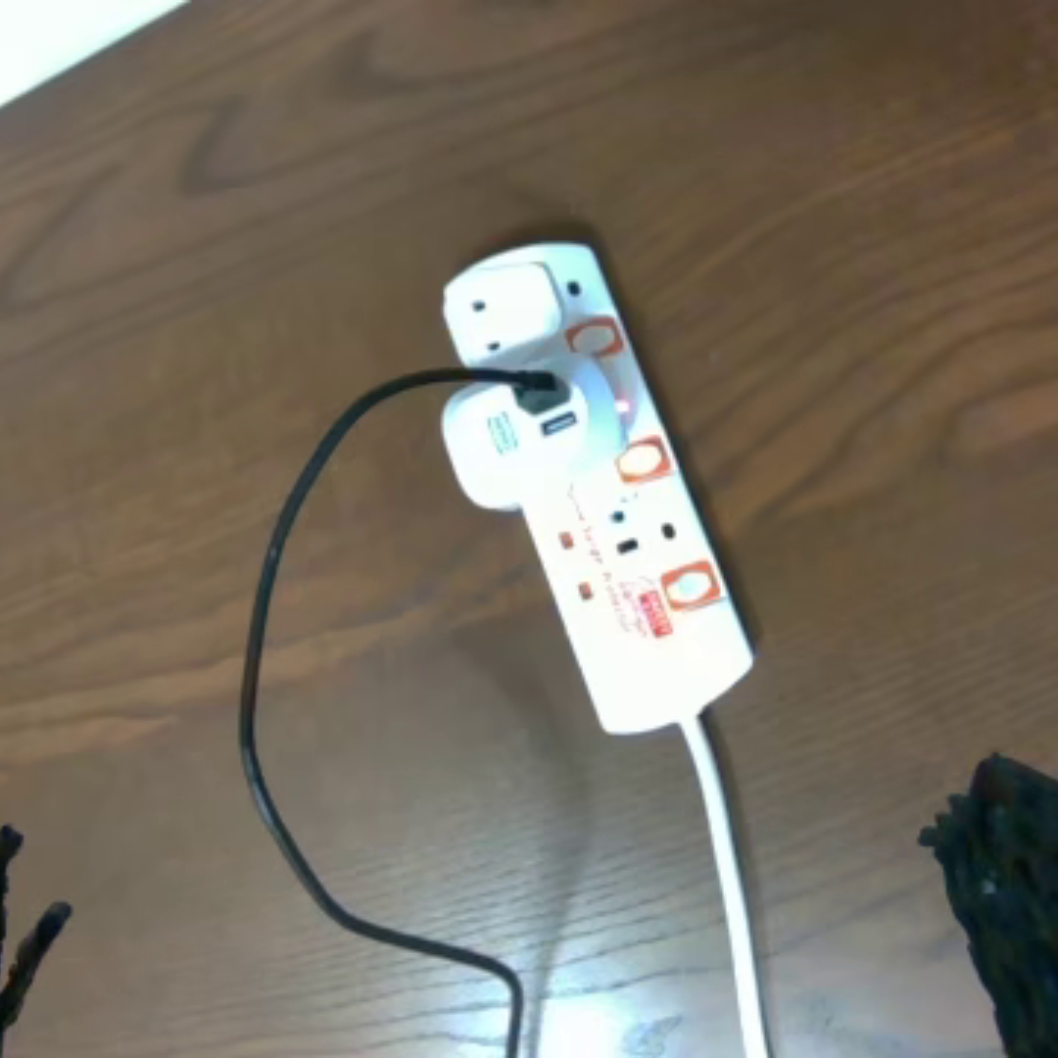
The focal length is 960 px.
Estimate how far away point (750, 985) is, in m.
0.380
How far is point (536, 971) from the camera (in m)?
0.410
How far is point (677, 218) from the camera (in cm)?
41.4
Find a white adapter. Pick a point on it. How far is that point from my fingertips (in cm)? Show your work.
Where the fingertips would meet: pixel (438, 874), depth: about 9.5 cm
White adapter: pixel (562, 456), depth: about 36.4 cm
Ahead = object depth - fingertip depth = 36.4 - 9.5 = 26.9 cm
Right of the fingertips: about 4.7 cm
Down from the fingertips: about -6.1 cm
Total distance = sqrt(ahead^2 + right^2 + down^2) = sqrt(26.9^2 + 4.7^2 + (-6.1)^2) = 28.0 cm
